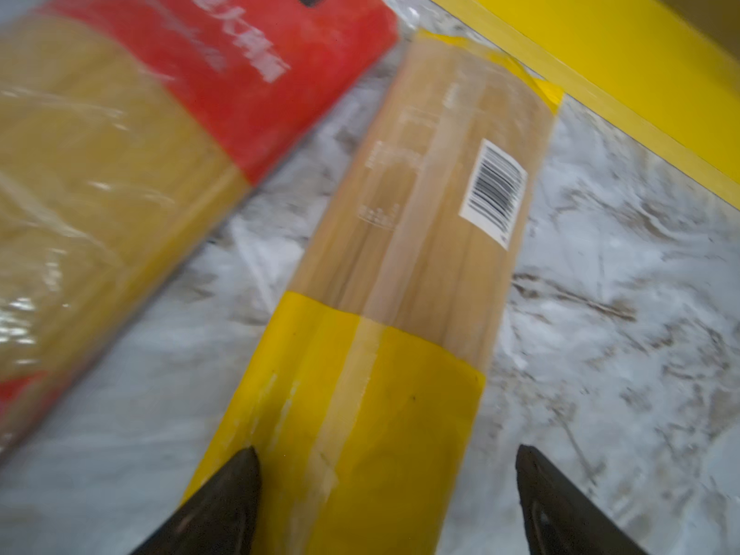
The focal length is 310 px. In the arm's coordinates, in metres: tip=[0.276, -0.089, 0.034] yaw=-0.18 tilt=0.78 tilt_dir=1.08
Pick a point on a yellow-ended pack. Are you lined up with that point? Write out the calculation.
Yellow-ended pack: at (424, 239)
Spot straight below the gripper: (366, 454)
Offset right in the picture ≈ 0.013 m
Offset up in the picture ≈ 0.072 m
Picture right, in the arm's axes = (cos(yaw), sin(yaw)) = (cos(-0.18), sin(-0.18)) = (0.984, -0.179)
Picture up, in the arm's axes = (-sin(yaw), cos(yaw)) = (0.179, 0.984)
Move = offset right · picture right + offset up · picture up = 0.013 · (0.984, -0.179) + 0.072 · (0.179, 0.984) = (0.026, 0.069) m
Goal = tip + move = (0.276, -0.089) + (0.026, 0.069) = (0.302, -0.020) m
Distance to move = √(0.026² + 0.069²) = 0.074 m
Lined up (within 0.02 m)? 0.074 ≥ 0.02, so no
